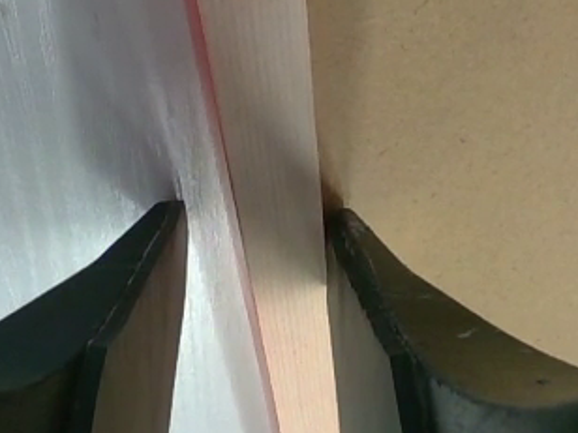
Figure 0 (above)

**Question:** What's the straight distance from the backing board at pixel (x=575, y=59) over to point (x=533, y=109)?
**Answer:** The distance is about 12 mm.

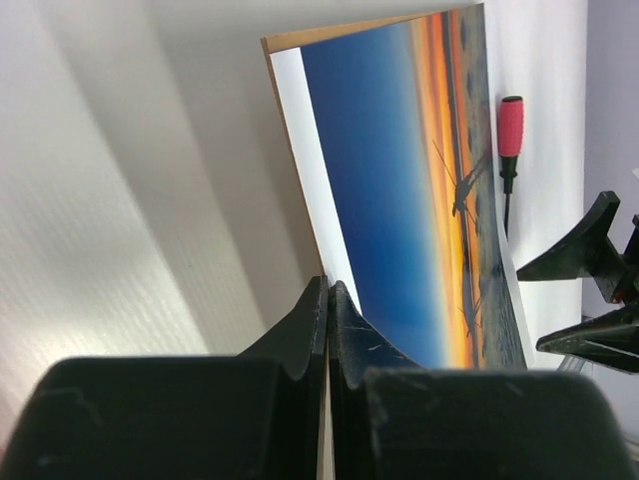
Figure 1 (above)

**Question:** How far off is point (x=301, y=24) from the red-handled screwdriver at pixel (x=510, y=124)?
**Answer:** Best guess: 253 mm.

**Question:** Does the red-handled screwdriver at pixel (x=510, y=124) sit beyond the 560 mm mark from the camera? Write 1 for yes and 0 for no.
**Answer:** 0

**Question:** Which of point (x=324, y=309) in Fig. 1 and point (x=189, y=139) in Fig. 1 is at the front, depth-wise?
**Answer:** That's point (x=324, y=309) in Fig. 1.

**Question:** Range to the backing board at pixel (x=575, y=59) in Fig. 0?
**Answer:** 134 mm or so.

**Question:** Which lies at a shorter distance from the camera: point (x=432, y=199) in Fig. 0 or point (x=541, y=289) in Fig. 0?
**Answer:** It's point (x=432, y=199) in Fig. 0.

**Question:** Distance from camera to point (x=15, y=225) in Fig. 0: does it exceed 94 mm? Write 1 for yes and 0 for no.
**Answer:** 1

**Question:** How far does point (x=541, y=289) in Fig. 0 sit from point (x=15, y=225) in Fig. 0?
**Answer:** Around 126 mm, point to point.

